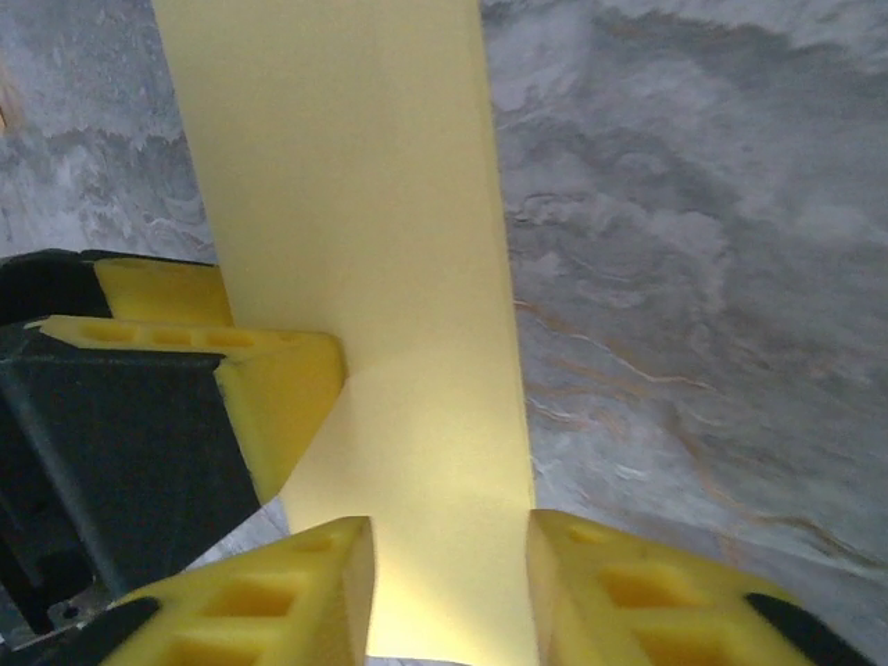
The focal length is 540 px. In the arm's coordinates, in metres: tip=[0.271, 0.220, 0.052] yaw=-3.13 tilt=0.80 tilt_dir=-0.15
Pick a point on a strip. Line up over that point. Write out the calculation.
Strip: pixel (373, 208)
Where the gripper would land: (572, 454)
Gap right in the picture ~ -0.047 m
Gap up in the picture ~ 0.052 m
Picture right, in the arm's axes = (cos(yaw), sin(yaw)) = (cos(-3.13), sin(-3.13)) = (-1.000, -0.012)
Picture up, in the arm's axes = (-sin(yaw), cos(yaw)) = (0.012, -1.000)
Move = gap right * picture right + gap up * picture up = -0.047 * (-1.000, -0.012) + 0.052 * (0.012, -1.000) = (0.048, -0.051) m
Target = tip + move = (0.271, 0.220) + (0.048, -0.051) = (0.319, 0.169) m
Distance to move = sqrt(0.048**2 + (-0.051)**2) = 0.070 m
Lined up to begin with (within 0.02 m)? 0.070 >= 0.02, so no
